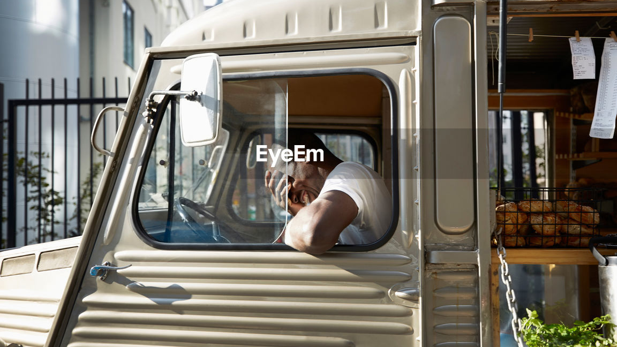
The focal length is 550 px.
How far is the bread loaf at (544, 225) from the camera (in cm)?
244.3
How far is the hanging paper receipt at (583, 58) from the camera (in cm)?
237.3
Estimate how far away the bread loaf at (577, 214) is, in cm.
252.3
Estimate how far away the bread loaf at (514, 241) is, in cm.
242.6
